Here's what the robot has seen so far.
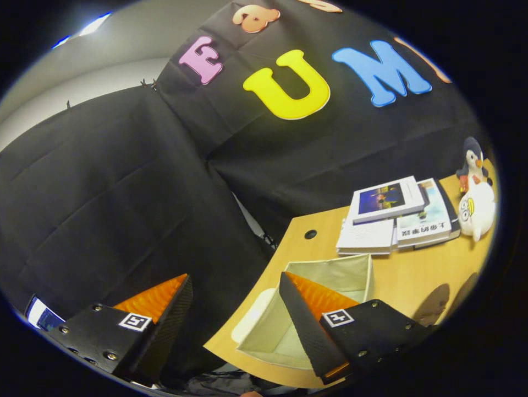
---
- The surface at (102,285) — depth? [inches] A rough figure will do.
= 16
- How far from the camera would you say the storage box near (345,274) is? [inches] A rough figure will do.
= 13
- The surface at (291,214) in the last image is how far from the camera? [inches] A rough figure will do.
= 39
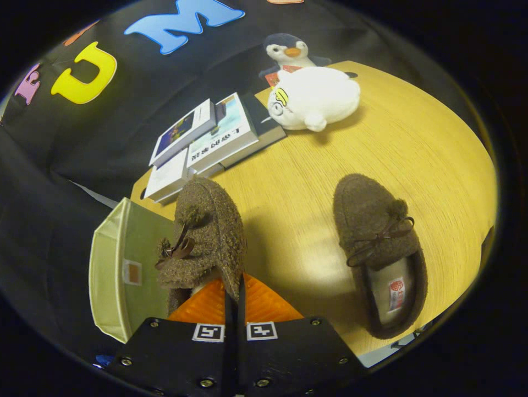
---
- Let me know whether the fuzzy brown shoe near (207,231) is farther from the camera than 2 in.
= yep
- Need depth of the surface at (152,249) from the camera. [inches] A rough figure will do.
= 9
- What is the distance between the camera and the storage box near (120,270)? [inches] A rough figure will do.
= 6
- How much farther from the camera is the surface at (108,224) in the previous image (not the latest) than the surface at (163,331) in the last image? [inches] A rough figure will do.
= 19
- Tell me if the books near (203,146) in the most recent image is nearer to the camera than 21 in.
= yep
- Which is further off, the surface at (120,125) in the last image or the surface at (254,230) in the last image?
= surface at (120,125) in the last image
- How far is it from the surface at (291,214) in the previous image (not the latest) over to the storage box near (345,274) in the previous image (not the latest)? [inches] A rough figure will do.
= 26
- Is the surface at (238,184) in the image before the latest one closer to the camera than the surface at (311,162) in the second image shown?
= nope
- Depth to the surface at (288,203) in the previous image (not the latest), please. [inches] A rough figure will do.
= 37
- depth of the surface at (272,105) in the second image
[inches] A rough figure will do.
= 13
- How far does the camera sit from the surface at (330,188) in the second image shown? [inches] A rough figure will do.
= 11
